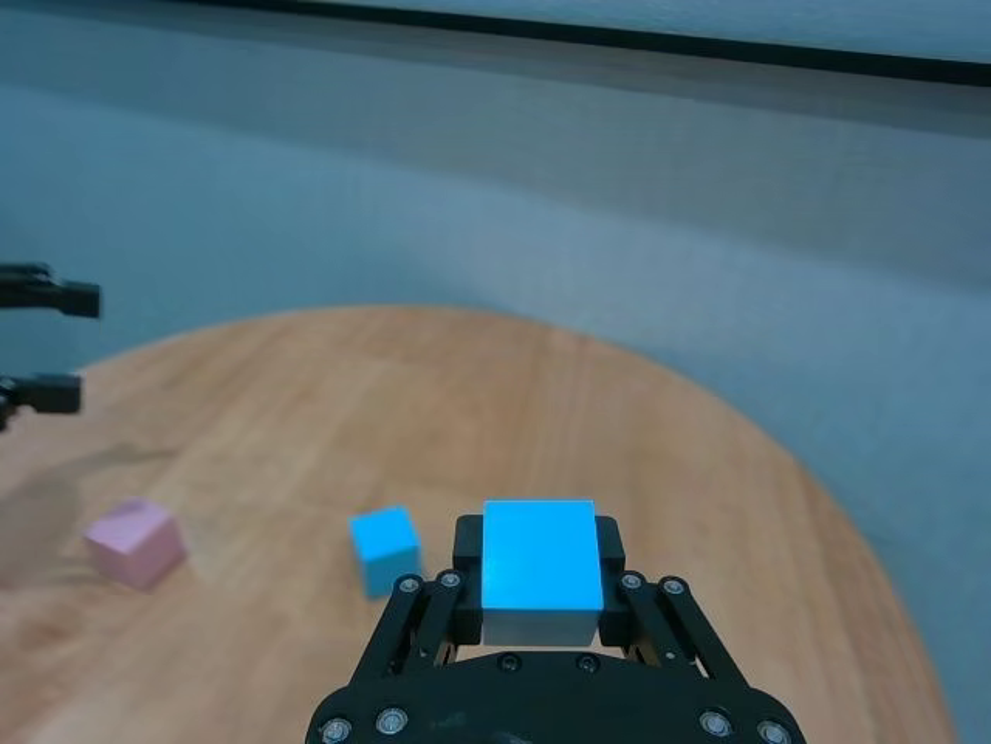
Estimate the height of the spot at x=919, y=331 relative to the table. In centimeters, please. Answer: about 7.7cm
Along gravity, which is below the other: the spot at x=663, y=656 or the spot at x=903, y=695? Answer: the spot at x=903, y=695
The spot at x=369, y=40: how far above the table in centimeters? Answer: about 22.3cm
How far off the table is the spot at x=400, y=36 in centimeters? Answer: about 22.8cm
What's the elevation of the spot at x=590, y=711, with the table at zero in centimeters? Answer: about 16.9cm
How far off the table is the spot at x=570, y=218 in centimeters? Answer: about 10.3cm
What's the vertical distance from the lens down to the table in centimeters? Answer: about 27.2cm
